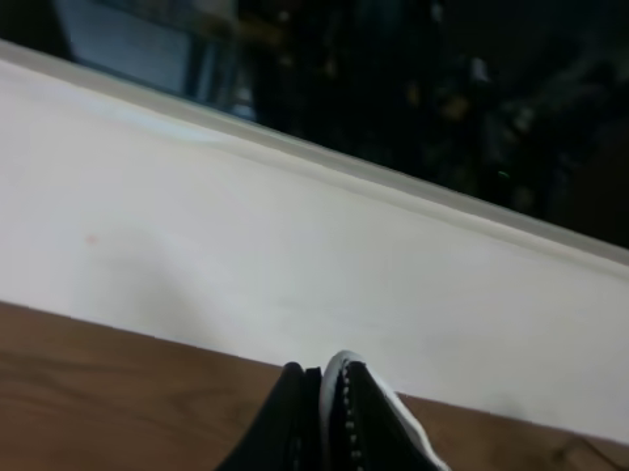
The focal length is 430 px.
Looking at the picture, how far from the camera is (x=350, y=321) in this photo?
66.7 cm

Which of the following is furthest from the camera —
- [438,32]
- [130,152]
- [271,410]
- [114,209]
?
[438,32]

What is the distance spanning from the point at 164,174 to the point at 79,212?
137 mm

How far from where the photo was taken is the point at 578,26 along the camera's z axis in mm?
638

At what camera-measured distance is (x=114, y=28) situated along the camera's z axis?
0.586m

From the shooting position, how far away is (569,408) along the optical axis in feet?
2.586

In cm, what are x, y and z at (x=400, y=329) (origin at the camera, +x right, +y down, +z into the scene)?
(13.7, 15.0, 67.6)

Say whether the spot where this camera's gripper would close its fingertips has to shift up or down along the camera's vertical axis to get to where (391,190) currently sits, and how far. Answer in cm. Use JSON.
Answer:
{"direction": "up", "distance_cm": 9.2}

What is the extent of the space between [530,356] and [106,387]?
667 mm

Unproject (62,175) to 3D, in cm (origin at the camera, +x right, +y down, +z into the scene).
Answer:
(-31.7, -7.5, 54.0)

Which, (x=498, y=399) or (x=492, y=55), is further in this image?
(x=498, y=399)

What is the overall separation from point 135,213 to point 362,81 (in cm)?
40.7

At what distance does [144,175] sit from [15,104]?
158mm

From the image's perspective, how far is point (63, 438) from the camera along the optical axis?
0.534m

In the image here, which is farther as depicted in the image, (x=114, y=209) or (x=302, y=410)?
(x=114, y=209)

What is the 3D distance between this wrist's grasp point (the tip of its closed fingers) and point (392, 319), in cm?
59.1

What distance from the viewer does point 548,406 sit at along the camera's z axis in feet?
2.579

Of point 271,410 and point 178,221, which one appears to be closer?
point 271,410

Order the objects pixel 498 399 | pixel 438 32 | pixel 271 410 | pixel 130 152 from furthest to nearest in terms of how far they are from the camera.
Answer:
pixel 498 399 → pixel 438 32 → pixel 130 152 → pixel 271 410

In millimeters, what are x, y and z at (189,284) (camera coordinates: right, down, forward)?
(-184, 73, 632)

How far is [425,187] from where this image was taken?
0.575m

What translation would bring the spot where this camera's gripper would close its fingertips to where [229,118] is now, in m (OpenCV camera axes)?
(-0.106, -0.179, 0.436)

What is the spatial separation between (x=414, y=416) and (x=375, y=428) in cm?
74.9

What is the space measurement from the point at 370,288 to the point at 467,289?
145 mm

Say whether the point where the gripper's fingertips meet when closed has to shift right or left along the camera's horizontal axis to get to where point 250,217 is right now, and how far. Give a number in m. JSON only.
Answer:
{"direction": "left", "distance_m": 0.085}

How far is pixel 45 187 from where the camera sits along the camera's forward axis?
0.550 m

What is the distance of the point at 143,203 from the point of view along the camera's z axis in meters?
0.559
